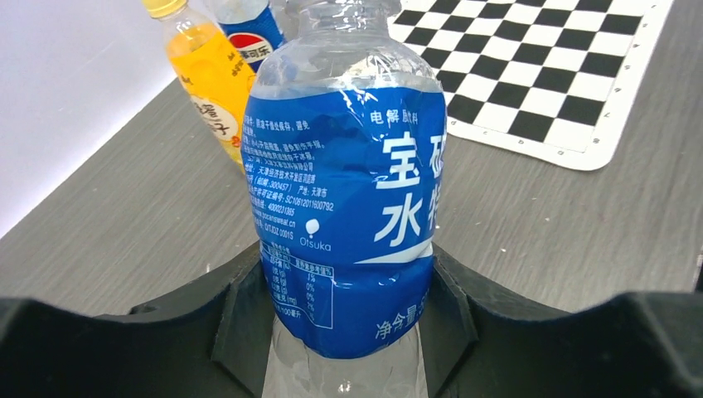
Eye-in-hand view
### Which is farther out, the blue label seen at 342,148 or the bottle seen at 215,75?
The bottle

### Is the breadth of the blue label seen at 342,148 smaller than 24 millimetres? (yes/no)
No

